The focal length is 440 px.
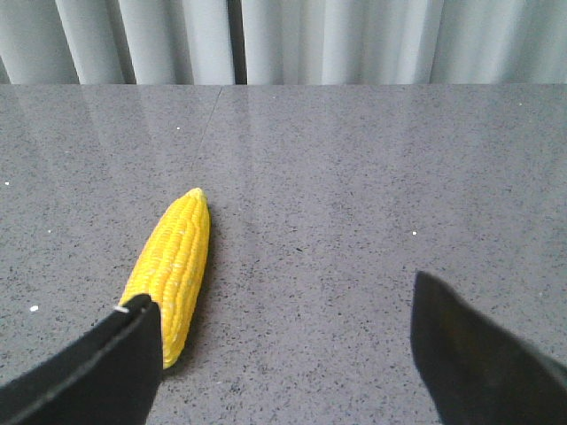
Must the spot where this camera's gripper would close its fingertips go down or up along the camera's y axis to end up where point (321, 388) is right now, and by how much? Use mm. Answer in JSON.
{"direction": "down", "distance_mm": 86}

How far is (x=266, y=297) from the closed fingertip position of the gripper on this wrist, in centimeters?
22.5

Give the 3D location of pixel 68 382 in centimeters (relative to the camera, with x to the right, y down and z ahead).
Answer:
(-3.5, 3.0, 7.4)

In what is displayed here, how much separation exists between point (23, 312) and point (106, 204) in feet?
0.43

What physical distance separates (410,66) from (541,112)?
186 mm

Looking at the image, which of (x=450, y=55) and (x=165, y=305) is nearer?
(x=165, y=305)

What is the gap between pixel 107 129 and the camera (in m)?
0.56

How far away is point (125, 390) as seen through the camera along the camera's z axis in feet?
0.30

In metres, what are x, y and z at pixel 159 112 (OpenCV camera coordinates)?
(-0.164, -0.121, 0.594)

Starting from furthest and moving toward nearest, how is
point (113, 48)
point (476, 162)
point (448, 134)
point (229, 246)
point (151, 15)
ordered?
point (113, 48) → point (151, 15) → point (448, 134) → point (476, 162) → point (229, 246)

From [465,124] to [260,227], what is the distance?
31.3cm

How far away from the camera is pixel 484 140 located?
51.6 cm

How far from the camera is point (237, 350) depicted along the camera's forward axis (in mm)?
301

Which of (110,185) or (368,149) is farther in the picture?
(368,149)

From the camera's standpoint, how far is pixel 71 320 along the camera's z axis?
32.3cm

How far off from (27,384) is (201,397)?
0.22 metres

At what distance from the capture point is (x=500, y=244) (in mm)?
378

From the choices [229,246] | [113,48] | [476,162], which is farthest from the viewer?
[113,48]

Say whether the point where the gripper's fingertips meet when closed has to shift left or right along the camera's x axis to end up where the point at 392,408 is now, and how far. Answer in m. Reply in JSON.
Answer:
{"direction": "right", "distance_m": 0.065}

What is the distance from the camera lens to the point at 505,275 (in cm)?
34.9

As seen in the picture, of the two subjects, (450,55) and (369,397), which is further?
(450,55)

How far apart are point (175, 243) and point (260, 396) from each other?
0.12m

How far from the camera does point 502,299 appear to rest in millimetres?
331

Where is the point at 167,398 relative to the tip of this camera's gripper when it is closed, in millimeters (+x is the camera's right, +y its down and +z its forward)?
(-74, 91, 159)

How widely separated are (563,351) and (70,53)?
0.73m

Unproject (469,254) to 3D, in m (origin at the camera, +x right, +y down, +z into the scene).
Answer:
(0.158, 0.044, 0.369)

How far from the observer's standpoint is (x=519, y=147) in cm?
50.2
